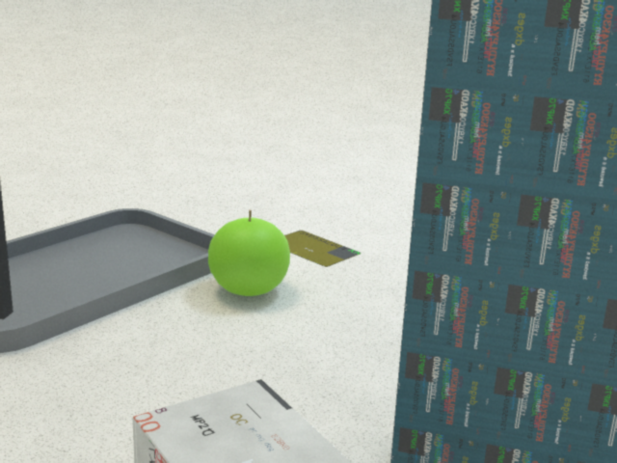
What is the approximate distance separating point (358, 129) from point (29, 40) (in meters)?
1.038

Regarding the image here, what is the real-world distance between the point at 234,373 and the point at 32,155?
2.052 ft

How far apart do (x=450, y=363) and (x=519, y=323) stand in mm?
47

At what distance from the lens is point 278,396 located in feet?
1.741

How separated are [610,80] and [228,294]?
429 millimetres

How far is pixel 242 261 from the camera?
715 mm

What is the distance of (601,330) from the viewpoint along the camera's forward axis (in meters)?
0.452

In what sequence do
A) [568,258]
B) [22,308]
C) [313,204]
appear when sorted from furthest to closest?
[313,204], [22,308], [568,258]

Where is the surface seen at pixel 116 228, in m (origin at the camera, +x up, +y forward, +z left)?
(0.004, 0.886, 0.202)

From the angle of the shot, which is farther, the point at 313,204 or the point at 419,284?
the point at 313,204

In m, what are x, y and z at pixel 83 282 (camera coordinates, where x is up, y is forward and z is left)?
(-0.045, 0.759, 0.202)

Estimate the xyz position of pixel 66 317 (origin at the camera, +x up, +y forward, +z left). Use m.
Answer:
(-0.069, 0.674, 0.193)

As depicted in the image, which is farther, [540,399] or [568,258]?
[540,399]

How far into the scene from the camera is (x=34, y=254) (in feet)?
2.670

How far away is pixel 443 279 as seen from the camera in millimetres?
467

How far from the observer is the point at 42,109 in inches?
54.00

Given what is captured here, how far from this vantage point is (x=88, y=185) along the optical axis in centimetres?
102.1

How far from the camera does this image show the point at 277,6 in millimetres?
2870

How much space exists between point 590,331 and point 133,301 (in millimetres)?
407

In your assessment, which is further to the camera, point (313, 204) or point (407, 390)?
point (313, 204)

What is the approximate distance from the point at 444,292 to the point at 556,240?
0.221ft

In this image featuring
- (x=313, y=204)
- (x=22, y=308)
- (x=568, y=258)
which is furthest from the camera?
(x=313, y=204)

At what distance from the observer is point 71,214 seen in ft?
3.041
